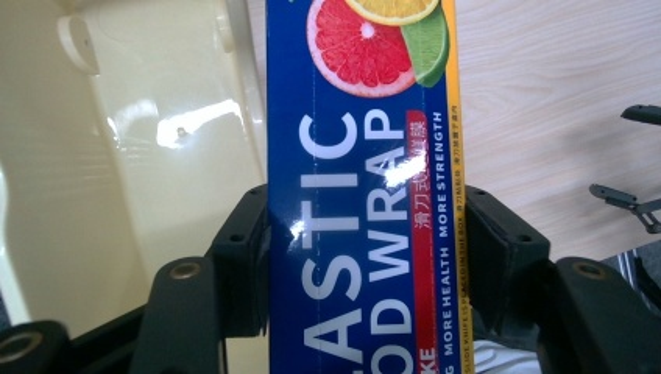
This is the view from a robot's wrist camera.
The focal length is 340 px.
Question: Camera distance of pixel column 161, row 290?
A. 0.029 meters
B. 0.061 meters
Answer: B

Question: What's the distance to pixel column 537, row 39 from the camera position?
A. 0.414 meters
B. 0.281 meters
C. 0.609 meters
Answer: A

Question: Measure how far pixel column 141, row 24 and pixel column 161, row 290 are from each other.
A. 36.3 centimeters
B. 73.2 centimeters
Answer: A

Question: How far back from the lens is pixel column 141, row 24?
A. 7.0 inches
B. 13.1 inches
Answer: B

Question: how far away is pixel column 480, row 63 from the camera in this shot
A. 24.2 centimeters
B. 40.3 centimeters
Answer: B

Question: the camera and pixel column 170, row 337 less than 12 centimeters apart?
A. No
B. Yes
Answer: B

